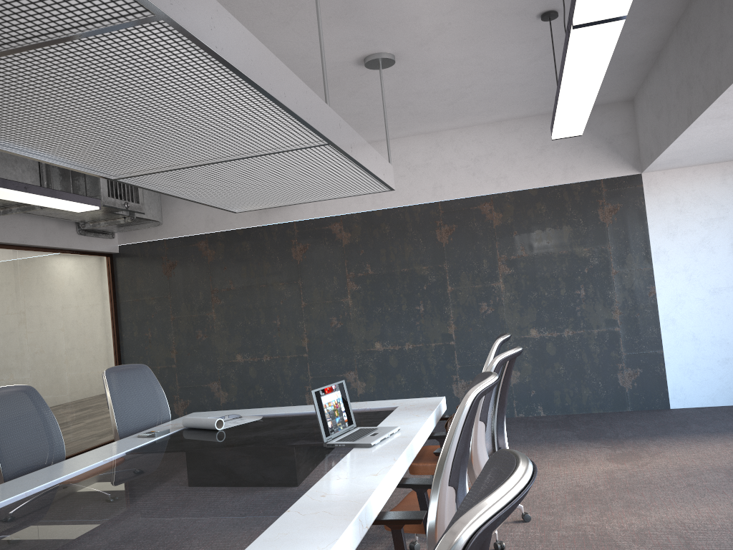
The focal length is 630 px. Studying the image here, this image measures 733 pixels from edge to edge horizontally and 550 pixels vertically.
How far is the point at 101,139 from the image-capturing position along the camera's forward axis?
2.97 metres

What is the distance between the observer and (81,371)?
25.1 feet

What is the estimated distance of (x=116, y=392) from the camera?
4.40 m

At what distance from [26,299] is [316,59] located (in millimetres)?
4347

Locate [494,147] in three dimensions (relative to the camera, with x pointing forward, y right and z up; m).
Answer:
(7.27, 1.46, 1.46)

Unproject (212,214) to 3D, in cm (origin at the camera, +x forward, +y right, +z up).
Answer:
(810, -197, 77)

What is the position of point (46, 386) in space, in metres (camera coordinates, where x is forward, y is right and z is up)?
(7.08, -3.56, -1.24)

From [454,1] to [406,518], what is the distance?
3310 millimetres

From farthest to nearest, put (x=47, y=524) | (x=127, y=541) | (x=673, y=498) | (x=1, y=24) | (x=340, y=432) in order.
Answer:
1. (x=673, y=498)
2. (x=340, y=432)
3. (x=47, y=524)
4. (x=127, y=541)
5. (x=1, y=24)

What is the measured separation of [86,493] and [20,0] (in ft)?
6.41

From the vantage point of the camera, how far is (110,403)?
14.2 feet

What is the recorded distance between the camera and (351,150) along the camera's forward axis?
3742mm

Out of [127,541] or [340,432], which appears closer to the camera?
[127,541]

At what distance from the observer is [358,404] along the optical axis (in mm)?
4324

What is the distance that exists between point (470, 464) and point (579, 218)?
4.96 meters

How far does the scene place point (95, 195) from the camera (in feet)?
20.3

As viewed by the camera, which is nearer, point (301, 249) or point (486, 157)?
point (486, 157)

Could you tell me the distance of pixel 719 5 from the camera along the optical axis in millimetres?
3949

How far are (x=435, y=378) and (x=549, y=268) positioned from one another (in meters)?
1.80

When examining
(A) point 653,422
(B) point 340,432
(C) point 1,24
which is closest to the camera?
(C) point 1,24

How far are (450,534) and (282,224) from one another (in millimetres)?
7256

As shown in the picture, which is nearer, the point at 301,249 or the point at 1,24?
the point at 1,24

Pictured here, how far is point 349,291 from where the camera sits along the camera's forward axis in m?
7.64
